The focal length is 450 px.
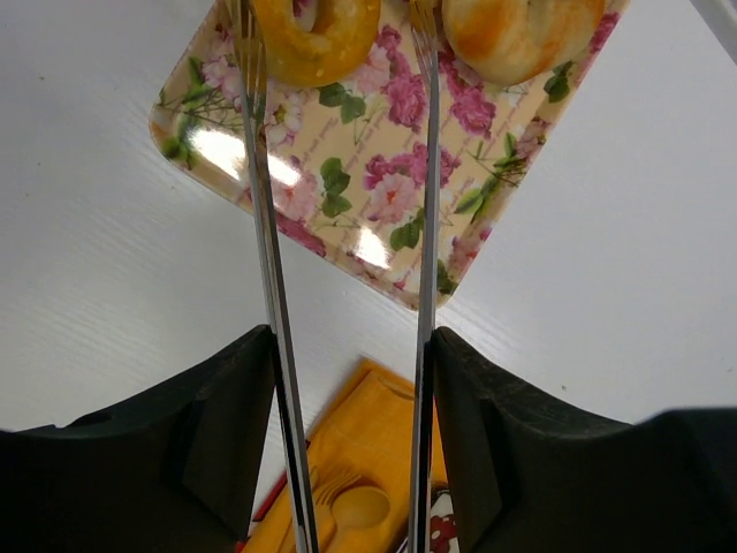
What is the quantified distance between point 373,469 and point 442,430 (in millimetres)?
213

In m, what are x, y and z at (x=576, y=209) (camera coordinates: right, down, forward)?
(0.155, -0.056, 0.341)

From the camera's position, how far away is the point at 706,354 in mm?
408

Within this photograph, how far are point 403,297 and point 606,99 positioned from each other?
212 millimetres

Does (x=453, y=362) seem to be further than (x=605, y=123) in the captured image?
No

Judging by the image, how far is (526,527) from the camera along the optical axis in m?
0.066

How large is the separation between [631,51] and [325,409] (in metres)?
0.343

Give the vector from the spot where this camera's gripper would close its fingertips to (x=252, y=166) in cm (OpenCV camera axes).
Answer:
(-6.4, -8.5, 11.6)

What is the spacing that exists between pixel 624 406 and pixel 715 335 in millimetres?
112

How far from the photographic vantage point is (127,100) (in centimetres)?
24.6

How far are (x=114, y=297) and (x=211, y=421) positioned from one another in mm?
210

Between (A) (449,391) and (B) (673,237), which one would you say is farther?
(B) (673,237)

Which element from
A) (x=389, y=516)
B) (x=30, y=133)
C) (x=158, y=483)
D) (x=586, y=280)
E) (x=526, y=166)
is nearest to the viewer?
(x=158, y=483)

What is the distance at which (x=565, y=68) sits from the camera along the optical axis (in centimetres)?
31.4

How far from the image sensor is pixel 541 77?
1.024 ft

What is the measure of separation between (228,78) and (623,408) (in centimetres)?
40.0

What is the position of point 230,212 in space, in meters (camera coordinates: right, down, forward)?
(-0.085, -0.043, 0.272)

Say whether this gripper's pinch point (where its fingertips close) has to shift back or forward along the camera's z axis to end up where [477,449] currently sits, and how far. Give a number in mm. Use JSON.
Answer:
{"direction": "back", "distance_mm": 64}

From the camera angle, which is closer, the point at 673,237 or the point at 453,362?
the point at 453,362

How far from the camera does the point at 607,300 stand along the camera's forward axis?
0.364 meters

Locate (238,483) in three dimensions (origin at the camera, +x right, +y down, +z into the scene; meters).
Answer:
(-0.032, 0.048, 0.108)

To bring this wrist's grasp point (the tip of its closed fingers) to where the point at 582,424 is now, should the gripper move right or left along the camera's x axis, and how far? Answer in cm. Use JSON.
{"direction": "right", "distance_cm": 3.7}

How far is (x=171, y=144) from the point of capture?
24.9cm

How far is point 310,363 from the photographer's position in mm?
302

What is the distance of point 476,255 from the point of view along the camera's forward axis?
0.306m

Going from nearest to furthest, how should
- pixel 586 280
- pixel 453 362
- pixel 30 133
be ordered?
pixel 453 362, pixel 30 133, pixel 586 280

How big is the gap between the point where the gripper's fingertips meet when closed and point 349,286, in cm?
15.2
